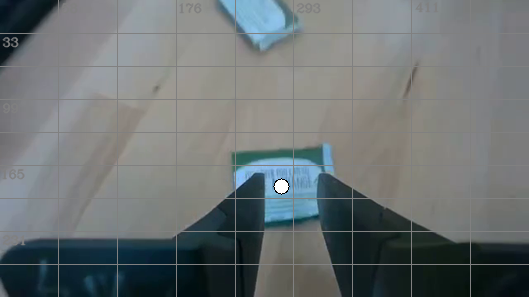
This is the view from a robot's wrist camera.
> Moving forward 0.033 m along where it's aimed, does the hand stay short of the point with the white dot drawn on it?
No.
